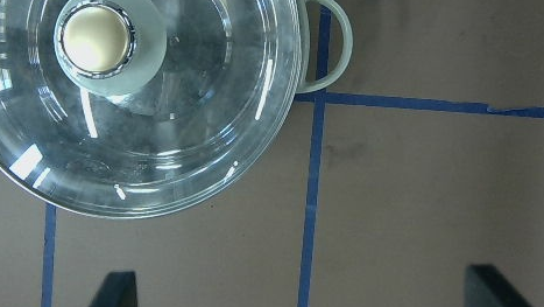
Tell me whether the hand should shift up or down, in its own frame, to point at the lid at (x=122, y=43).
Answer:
Up.
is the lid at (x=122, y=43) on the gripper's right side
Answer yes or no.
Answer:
No.
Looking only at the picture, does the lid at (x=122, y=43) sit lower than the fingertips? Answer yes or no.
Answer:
No.
